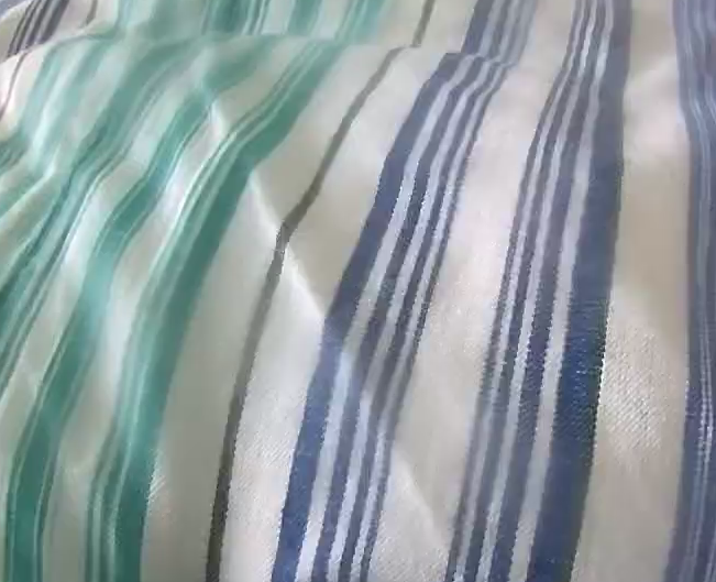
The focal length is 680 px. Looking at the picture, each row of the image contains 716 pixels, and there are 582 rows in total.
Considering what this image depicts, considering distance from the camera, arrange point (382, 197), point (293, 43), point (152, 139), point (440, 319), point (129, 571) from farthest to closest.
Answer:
point (293, 43) → point (152, 139) → point (382, 197) → point (440, 319) → point (129, 571)

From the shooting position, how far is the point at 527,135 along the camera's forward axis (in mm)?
141

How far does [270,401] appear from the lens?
10.2 cm

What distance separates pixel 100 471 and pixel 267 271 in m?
0.04

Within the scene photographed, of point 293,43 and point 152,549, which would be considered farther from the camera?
point 293,43

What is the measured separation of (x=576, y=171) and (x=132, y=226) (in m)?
0.09

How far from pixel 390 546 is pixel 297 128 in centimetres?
9.6

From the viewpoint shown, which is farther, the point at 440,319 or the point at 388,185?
the point at 388,185

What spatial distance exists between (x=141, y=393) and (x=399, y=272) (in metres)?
0.05

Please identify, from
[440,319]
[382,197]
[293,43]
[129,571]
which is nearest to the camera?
[129,571]

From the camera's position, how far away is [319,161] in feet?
0.46

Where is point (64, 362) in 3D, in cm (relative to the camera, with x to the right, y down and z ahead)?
(-5.3, 1.1, 11.4)

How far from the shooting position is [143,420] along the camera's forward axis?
0.339ft

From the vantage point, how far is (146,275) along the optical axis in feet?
0.41

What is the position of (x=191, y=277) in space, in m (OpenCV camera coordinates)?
(-0.031, -0.003, 0.122)

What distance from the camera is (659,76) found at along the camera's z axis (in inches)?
6.23

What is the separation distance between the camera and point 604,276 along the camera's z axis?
0.370 feet

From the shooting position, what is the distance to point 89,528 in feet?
0.30

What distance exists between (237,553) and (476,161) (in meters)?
0.09

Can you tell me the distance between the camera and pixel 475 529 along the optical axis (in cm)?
8.5

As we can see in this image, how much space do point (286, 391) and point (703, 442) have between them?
0.210 feet

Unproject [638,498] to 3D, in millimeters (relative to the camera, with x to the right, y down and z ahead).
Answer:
(38, 28, 85)

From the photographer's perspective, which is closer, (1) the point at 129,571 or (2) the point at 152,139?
(1) the point at 129,571
